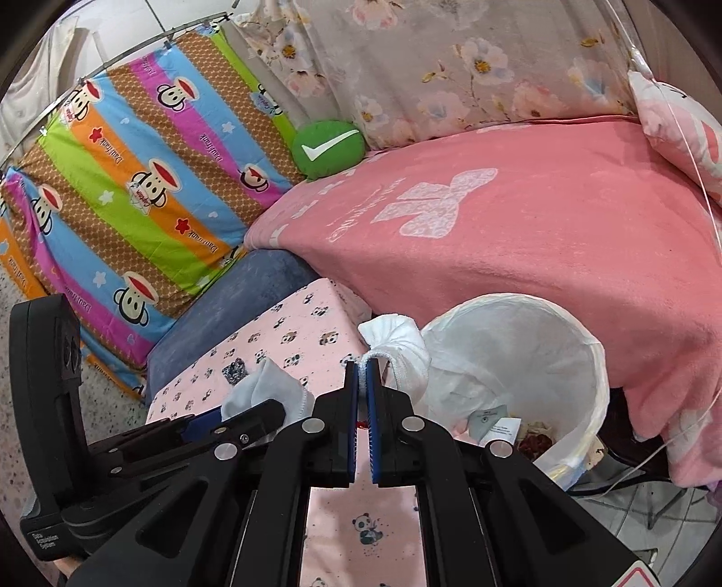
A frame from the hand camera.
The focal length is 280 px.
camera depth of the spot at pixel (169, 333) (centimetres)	94
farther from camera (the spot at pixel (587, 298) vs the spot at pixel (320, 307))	spot at pixel (320, 307)
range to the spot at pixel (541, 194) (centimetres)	38
